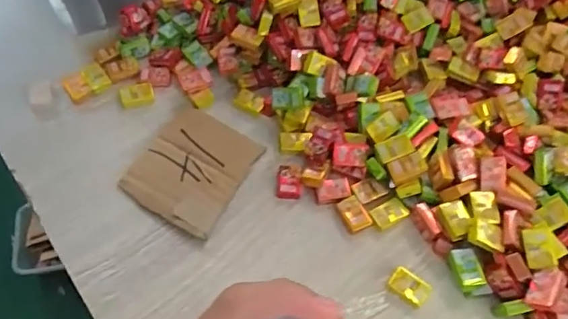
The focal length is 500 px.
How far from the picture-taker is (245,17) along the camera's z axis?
42.0cm

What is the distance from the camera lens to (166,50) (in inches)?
17.37

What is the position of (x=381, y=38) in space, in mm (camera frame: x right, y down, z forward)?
(86, -107, 439)

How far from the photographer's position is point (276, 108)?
1.339ft

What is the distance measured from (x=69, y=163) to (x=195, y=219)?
0.113 meters

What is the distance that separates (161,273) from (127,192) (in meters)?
0.069

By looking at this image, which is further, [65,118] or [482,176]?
[65,118]

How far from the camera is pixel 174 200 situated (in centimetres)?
36.4

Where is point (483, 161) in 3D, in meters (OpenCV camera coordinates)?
(0.146, 0.002, 0.362)

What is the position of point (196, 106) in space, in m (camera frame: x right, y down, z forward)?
(-0.074, -0.044, 0.418)

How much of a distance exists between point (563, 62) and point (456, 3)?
10.8cm

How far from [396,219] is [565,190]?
0.412 feet

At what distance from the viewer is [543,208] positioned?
1.183 feet

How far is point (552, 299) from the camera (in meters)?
0.313

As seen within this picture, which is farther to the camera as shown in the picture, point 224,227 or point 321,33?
point 321,33

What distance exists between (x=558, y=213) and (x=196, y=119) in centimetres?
28.2

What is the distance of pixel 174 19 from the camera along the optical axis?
1.461 feet

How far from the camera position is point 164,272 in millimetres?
344

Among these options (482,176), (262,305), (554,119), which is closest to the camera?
(262,305)

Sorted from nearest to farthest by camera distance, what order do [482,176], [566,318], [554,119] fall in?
[566,318] < [482,176] < [554,119]

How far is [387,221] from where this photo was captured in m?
0.362

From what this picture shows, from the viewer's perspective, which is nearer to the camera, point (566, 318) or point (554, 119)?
point (566, 318)

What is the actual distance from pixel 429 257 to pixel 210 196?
16.6 centimetres
